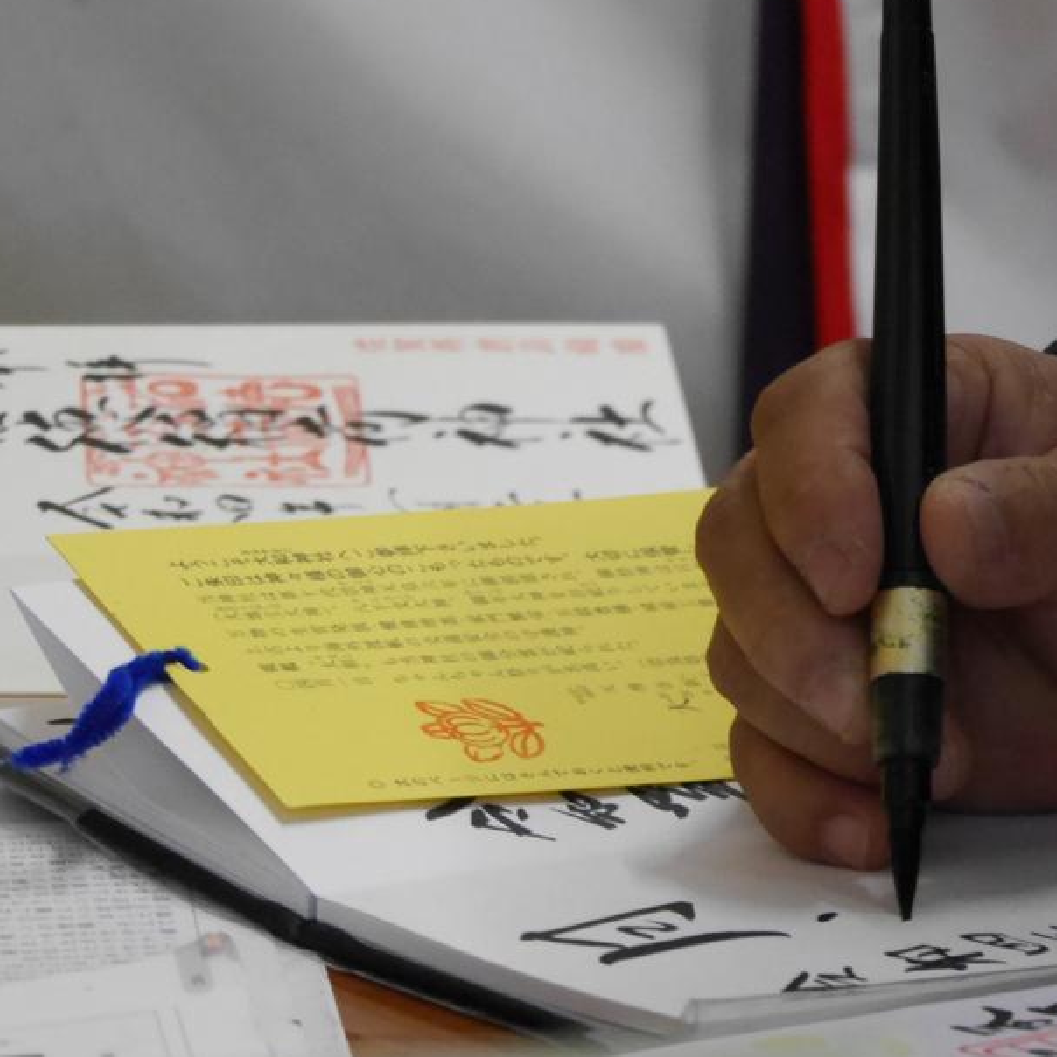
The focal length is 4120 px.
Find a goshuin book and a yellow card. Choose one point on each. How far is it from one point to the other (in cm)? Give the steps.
Goshuin book: at (195, 462), depth ≈ 87.8 cm
Yellow card: at (436, 643), depth ≈ 76.6 cm
Difference in the image plane ≈ 7.3 cm
Depth difference = 87.8 − 76.6 = 11.2 cm
Total distance = √(difference in the image plane² + depth difference²) = √(7.3² + 11.2²) = 13.4 cm
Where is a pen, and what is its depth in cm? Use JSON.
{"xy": [905, 434], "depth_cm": 70.9}
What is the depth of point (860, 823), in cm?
69.8
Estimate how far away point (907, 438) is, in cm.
70.9
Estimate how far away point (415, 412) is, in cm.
90.9
